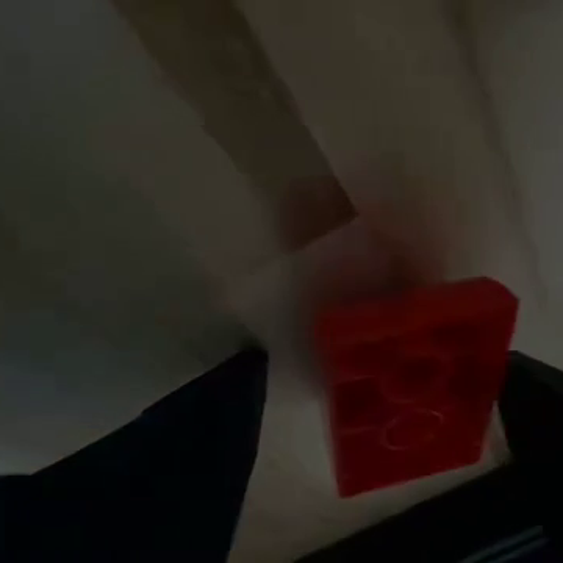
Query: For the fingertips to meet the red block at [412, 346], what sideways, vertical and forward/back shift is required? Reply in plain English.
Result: The end effector reaches the red block with its fingertips after moving 0.1 inches to the right, 0.7 inches up and 0.9 inches back.
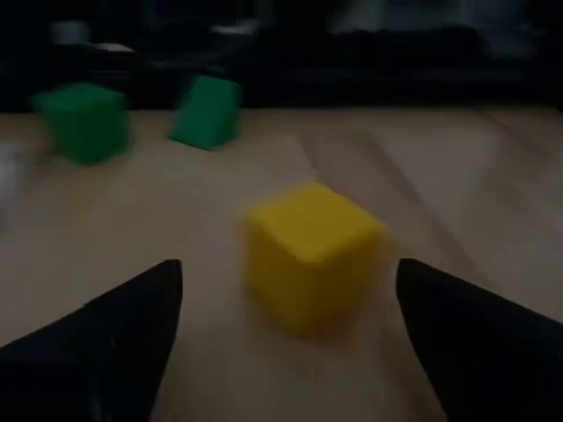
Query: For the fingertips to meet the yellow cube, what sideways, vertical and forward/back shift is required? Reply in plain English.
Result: The end effector reaches the yellow cube with its fingertips after moving 0.2 inches to the right, 0.6 inches up and 0.1 inches back.
